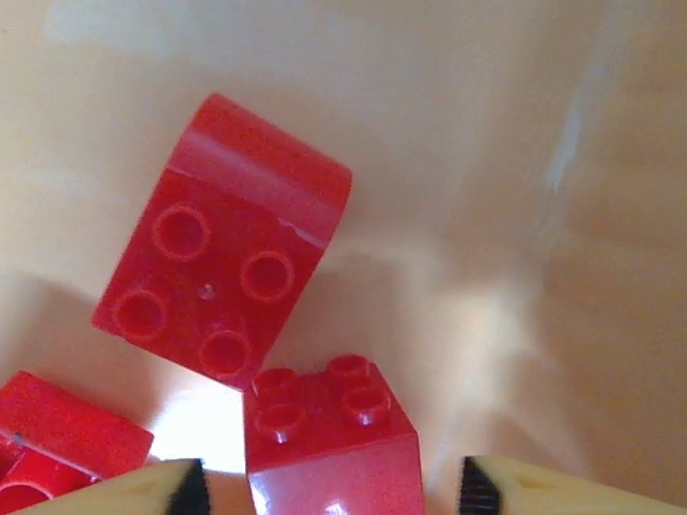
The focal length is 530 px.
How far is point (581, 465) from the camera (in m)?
0.099
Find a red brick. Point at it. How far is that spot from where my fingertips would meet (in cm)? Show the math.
Where the fingertips would meet: at (335, 483), depth ≈ 9.3 cm
Red brick: at (332, 499), depth ≈ 9.7 cm
Ahead = object depth - fingertip depth = 9.7 - 9.3 = 0.4 cm
Right of the fingertips ≈ -0.1 cm
Down from the fingertips ≈ 0.4 cm
Distance = sqrt(ahead^2 + right^2 + down^2) = sqrt(0.4^2 + (-0.1)^2 + 0.4^2) = 0.6 cm
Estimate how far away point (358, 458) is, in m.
0.096
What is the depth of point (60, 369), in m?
0.114
